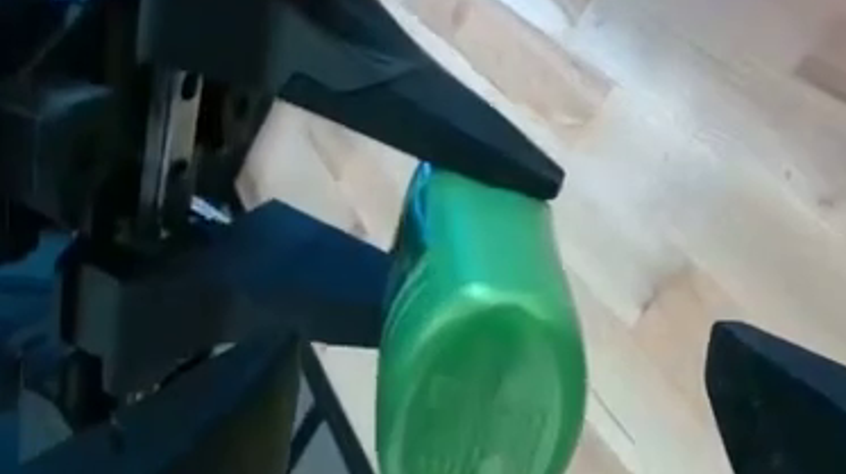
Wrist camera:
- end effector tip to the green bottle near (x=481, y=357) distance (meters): 0.009
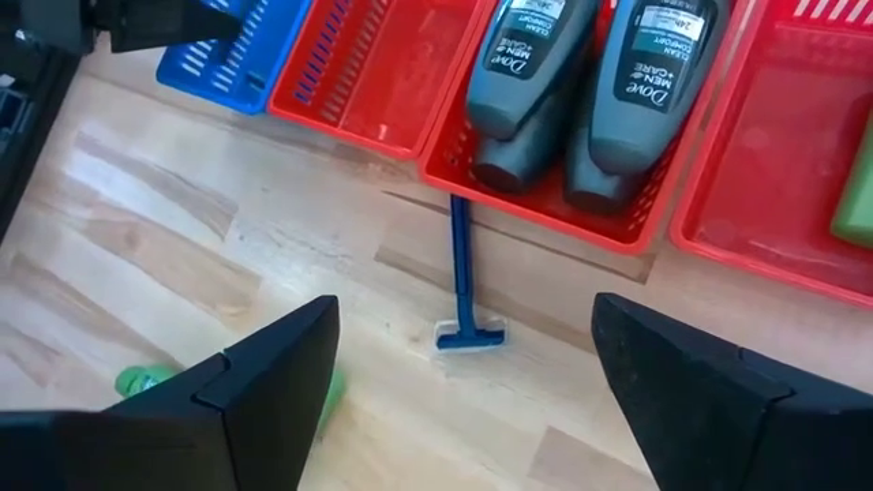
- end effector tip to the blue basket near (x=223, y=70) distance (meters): 0.313
